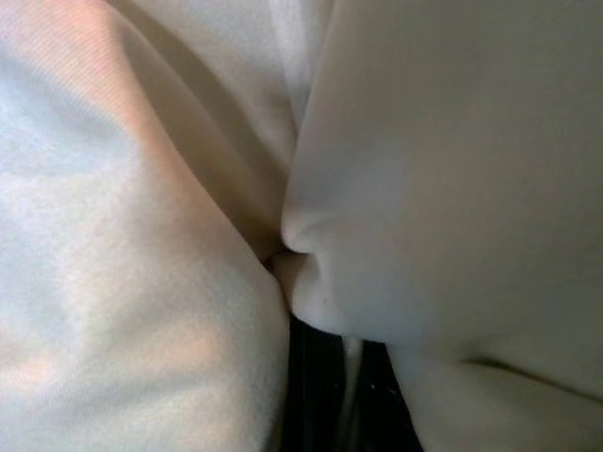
Say the depth of the point at (516, 79). Round it. Tell me briefly.
Answer:
Relative to the camera, the point at (516, 79) sits at a depth of 3 inches.
Report the depth value at the point at (376, 56). Round it. Tell me briefly.
Answer:
The camera sees the point at (376, 56) at a depth of 3 inches.
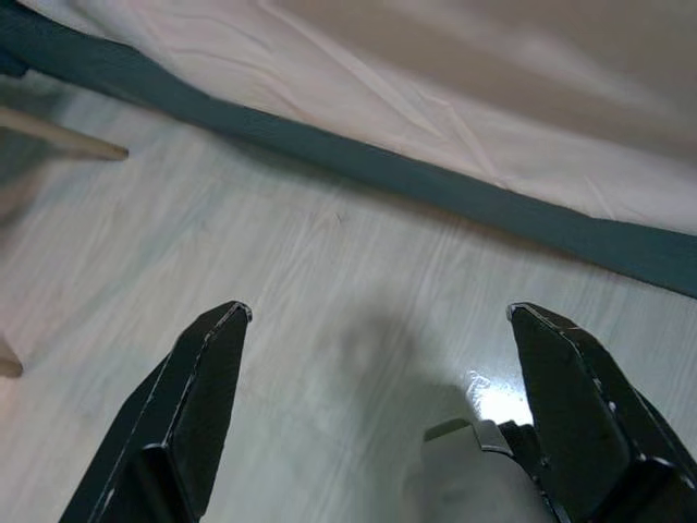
Say the depth of the point at (583, 84). Round it. Tell me briefly.
Answer:
Relative to the camera, the point at (583, 84) sits at a depth of 9 inches.
Report the depth value at the point at (552, 161). Round it. Tell me briefly.
Answer:
The camera sees the point at (552, 161) at a depth of 11 inches.
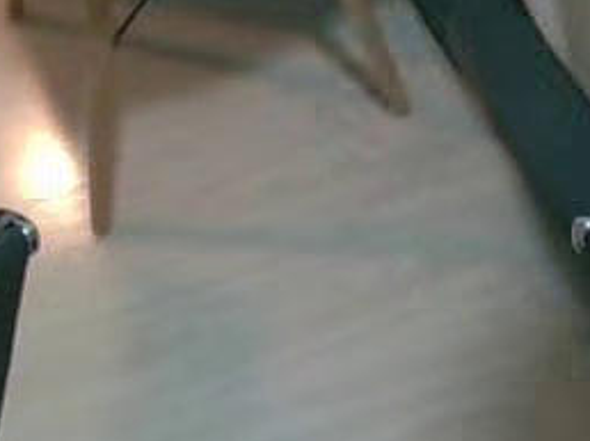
Say the depth of the point at (467, 97). Round it. Tell me briefly.
Answer:
Relative to the camera, the point at (467, 97) sits at a depth of 39 inches.
Report the depth value at the point at (120, 213). Round it. Tell me briefly.
Answer:
The camera sees the point at (120, 213) at a depth of 38 inches.
